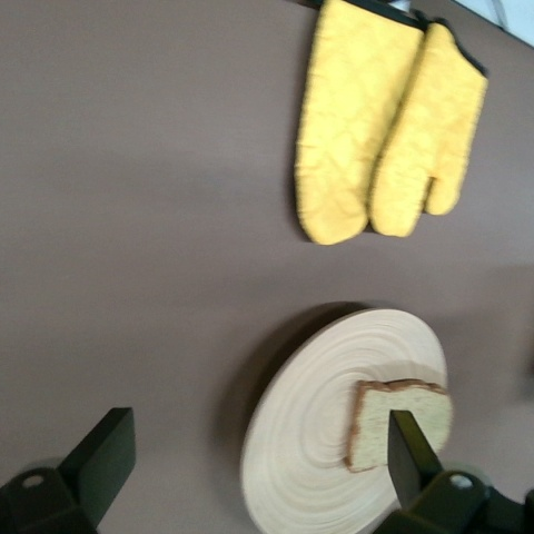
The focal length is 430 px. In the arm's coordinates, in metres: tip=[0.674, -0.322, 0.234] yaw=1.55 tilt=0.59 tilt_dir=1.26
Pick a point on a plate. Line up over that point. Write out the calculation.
Plate: at (300, 488)
Going straight down, the gripper lands at: (121, 290)
Offset right in the picture: about 0.167 m
Offset up in the picture: about -0.269 m
Picture right, in the arm's axes = (cos(yaw), sin(yaw)) = (cos(1.55), sin(1.55)) = (0.021, 1.000)
Picture up, in the arm's axes = (-sin(yaw), cos(yaw)) = (-1.000, 0.021)
Move = offset right * picture right + offset up * picture up = 0.167 * (0.021, 1.000) + (-0.269) * (-1.000, 0.021) = (0.273, 0.161) m
Goal = tip + move = (0.674, -0.322) + (0.273, 0.161) = (0.947, -0.161) m
Distance to move = sqrt(0.273^2 + 0.161^2) = 0.317 m
Lined up already (within 0.02 m)? 0.317 >= 0.02, so no
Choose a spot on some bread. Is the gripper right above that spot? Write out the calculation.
Bread: at (426, 401)
Going straight down, the gripper lands at: (121, 290)
Offset right in the picture: about 0.342 m
Offset up in the picture: about -0.200 m
Picture right, in the arm's axes = (cos(yaw), sin(yaw)) = (cos(1.55), sin(1.55)) = (0.021, 1.000)
Picture up, in the arm's axes = (-sin(yaw), cos(yaw)) = (-1.000, 0.021)
Move = offset right * picture right + offset up * picture up = 0.342 * (0.021, 1.000) + (-0.200) * (-1.000, 0.021) = (0.207, 0.338) m
Goal = tip + move = (0.674, -0.322) + (0.207, 0.338) = (0.881, 0.016) m
Distance to move = sqrt(0.207^2 + 0.338^2) = 0.396 m
Lined up (within 0.02 m)? 0.396 >= 0.02, so no
